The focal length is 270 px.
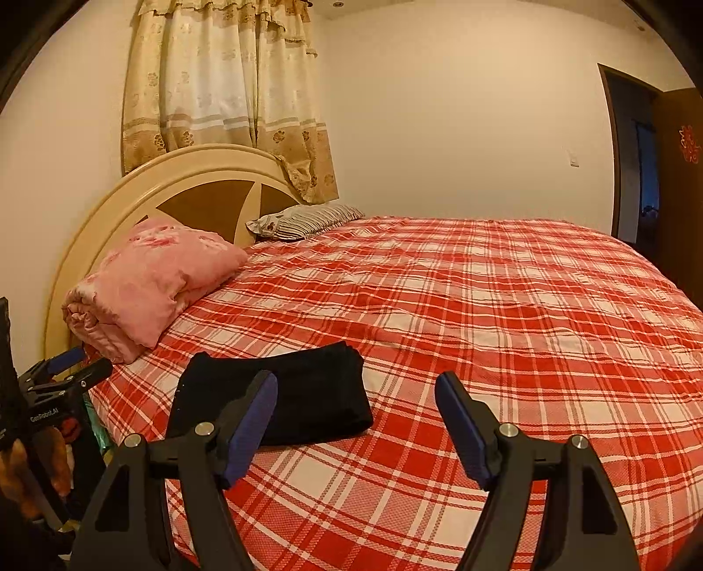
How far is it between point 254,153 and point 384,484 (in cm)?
147.5

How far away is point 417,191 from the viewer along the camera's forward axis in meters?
2.053

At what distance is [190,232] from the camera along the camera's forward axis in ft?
2.394

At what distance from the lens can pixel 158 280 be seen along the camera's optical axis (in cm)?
52.6

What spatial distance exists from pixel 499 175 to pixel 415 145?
0.723 metres

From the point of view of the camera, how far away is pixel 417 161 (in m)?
1.948

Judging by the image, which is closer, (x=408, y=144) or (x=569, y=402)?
(x=569, y=402)

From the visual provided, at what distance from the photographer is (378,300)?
582 millimetres

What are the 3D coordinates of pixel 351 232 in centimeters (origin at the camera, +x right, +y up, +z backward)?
(-1.1, 30.9, -117.6)

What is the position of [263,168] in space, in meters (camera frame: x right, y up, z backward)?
(-0.489, 0.718, -1.273)

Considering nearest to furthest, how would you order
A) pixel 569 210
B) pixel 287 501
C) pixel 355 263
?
pixel 287 501 < pixel 355 263 < pixel 569 210

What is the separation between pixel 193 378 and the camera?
0.361 metres

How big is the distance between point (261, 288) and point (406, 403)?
21.21 inches

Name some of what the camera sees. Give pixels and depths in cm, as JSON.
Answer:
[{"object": "pants", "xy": [308, 395], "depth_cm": 32.7}]

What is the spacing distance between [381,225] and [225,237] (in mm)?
766

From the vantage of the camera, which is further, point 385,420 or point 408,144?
point 408,144

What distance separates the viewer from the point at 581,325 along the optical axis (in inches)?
15.19

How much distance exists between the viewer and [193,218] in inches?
38.32
